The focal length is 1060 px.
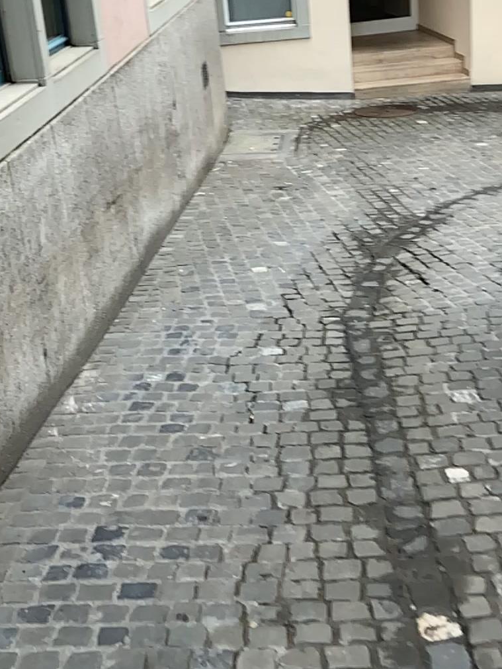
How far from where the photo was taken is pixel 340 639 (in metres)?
2.64

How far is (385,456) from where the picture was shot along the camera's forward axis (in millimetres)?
3594

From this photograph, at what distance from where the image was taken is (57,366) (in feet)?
14.1

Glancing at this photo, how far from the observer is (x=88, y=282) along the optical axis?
4809mm

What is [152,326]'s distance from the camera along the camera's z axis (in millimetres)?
4992

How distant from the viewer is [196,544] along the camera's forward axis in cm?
312

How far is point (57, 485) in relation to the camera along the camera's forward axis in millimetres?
3547
